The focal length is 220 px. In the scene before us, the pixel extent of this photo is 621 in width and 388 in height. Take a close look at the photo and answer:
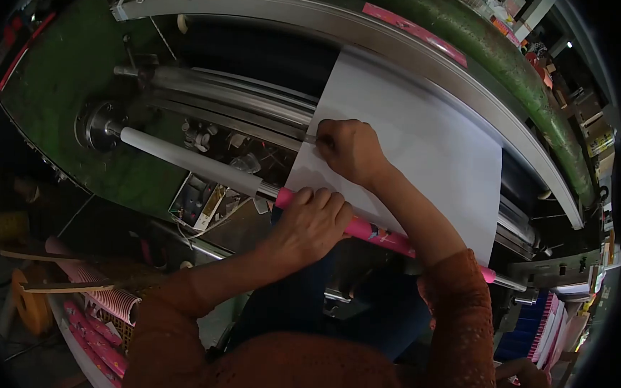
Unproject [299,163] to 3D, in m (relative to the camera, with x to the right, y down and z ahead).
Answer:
(-0.017, -0.048, 0.338)

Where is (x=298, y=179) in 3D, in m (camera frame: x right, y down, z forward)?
(-0.018, -0.022, 0.335)

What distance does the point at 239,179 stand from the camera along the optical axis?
0.291 m

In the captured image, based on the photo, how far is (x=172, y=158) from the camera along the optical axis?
0.948 feet

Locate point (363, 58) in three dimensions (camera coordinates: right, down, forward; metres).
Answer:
(0.110, -0.267, 0.365)

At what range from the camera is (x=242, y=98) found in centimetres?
35.4

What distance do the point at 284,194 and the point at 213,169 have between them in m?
0.110

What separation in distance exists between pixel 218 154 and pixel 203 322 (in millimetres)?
929

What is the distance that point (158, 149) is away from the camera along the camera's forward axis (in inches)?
11.37

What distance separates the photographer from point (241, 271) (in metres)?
0.272

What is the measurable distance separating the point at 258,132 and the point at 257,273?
0.221 m

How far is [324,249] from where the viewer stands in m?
0.272

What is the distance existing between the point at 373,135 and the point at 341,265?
0.732 metres

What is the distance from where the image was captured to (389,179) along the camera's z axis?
0.254 m

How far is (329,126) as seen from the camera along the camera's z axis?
287 millimetres

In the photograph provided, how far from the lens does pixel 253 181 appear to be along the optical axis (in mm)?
291

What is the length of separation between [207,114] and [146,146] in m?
0.124

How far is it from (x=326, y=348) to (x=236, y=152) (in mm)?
896
